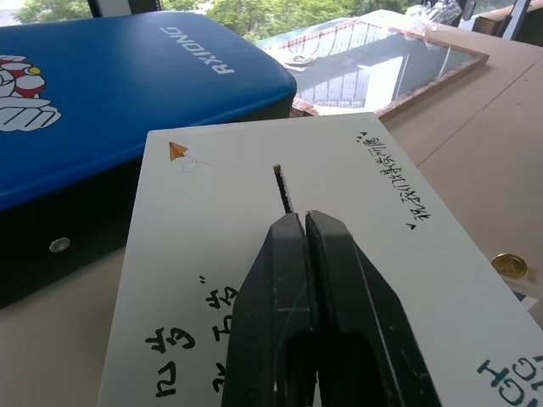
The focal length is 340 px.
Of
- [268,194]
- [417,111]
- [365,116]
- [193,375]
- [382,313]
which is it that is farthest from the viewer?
[417,111]

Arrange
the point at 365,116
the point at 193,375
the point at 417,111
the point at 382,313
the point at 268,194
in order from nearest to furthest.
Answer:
the point at 382,313
the point at 193,375
the point at 268,194
the point at 365,116
the point at 417,111

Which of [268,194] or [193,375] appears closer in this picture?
[193,375]

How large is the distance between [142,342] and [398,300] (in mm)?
66

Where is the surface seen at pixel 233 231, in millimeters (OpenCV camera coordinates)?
(-14, 10, 114)

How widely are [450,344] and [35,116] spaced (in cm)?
24.6

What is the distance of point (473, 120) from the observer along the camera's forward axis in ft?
1.439

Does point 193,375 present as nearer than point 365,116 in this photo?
Yes

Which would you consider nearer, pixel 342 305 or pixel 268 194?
pixel 342 305

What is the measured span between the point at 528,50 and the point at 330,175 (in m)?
0.729

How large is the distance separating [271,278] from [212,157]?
8.7cm

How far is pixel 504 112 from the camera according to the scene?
456 millimetres

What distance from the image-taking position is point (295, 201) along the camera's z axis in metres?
0.130

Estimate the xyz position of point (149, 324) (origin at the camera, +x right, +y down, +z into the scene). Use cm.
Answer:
(-3.5, 3.4, 9.1)

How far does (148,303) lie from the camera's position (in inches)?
3.74

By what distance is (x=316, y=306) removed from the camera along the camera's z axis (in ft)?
0.208

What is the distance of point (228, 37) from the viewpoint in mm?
333

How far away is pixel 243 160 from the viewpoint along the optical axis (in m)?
0.140

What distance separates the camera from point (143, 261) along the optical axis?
10.4cm

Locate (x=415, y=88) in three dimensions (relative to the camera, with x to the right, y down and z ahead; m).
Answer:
(0.206, -0.167, 0.485)

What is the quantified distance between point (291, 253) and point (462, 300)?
0.238 feet

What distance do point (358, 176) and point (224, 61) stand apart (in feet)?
0.665

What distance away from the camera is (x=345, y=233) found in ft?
0.258
